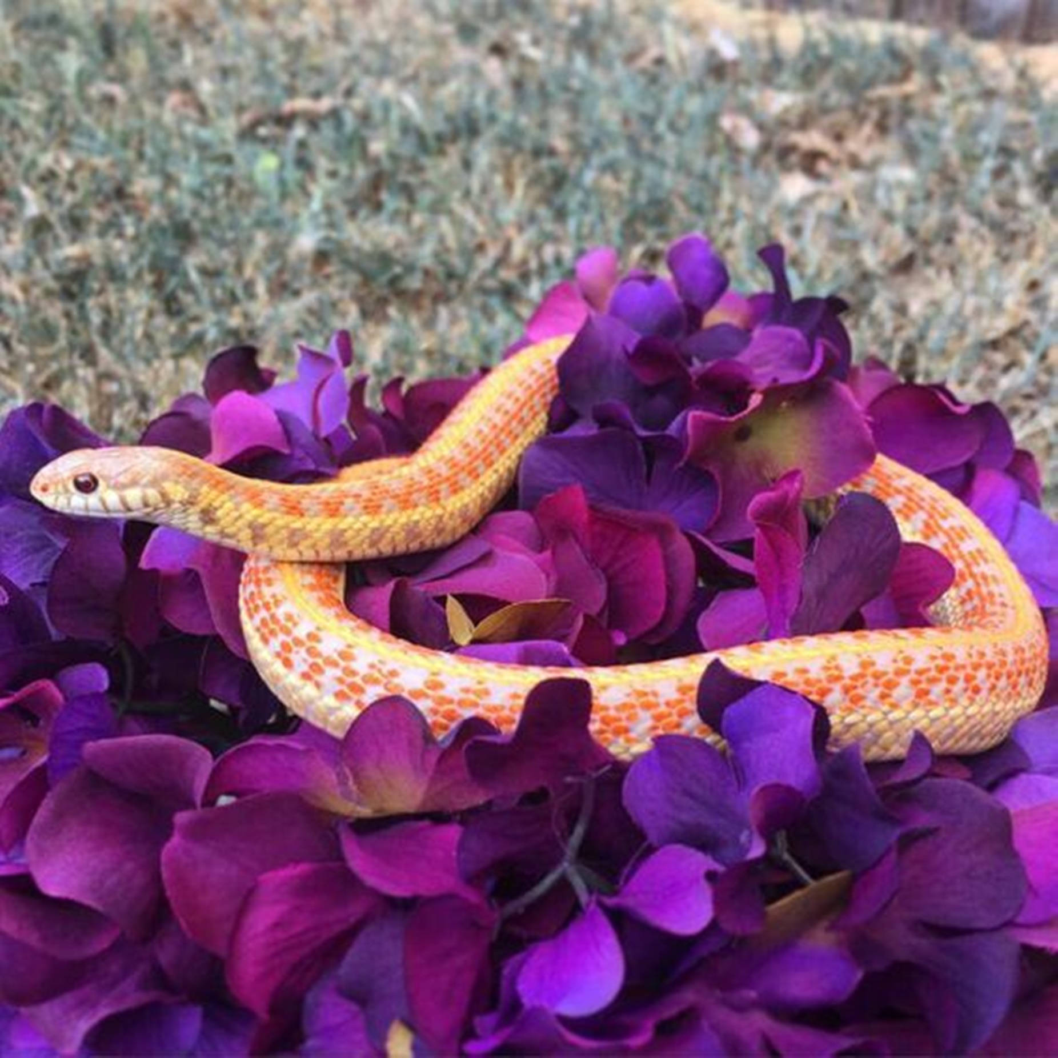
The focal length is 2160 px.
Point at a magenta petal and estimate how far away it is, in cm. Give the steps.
Position in the image: (236, 857)
Edge pixels: (171, 904), (308, 806)
Size in the image = √((308 − 171)² + (904 − 806)²) = 168 px
Actual size ≈ 2.7 cm
Depth = focal length × actual size / size in the image = 2160 × 2.7 / 168 = 34.7 cm
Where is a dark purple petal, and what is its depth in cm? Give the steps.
Position in the image: (780, 447)
Edge pixels: (710, 470), (865, 419)
Size in the image = √((865 − 710)² + (470 − 419)²) = 163 px
Actual size ≈ 3.2 cm
Depth = focal length × actual size / size in the image = 2160 × 3.2 / 163 = 42.4 cm
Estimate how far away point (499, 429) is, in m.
0.47
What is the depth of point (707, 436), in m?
0.42
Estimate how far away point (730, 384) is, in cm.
44.0
